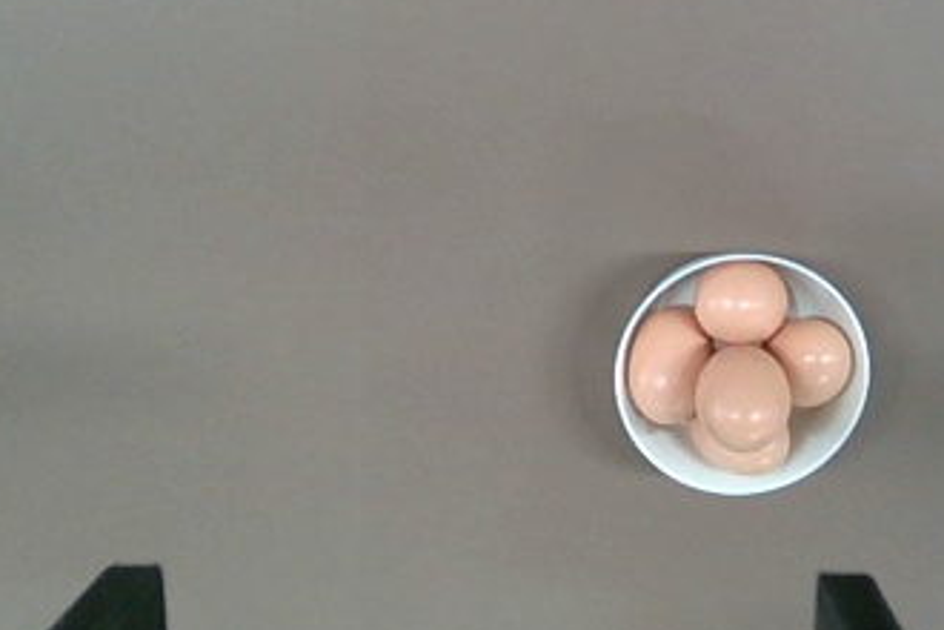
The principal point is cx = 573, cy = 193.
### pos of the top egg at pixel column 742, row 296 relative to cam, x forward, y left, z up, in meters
[0.499, -0.076, -0.046]

